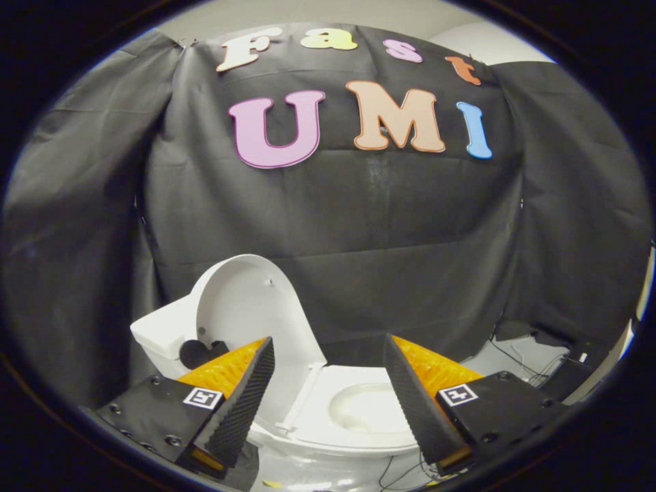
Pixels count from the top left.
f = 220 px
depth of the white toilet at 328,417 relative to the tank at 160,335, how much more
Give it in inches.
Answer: 5.1 inches
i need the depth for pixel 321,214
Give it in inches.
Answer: 26.7 inches
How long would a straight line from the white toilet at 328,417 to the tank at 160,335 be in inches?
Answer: 15.7 inches
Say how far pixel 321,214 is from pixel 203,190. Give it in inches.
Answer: 15.3 inches
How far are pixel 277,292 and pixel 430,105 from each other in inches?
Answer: 33.1 inches
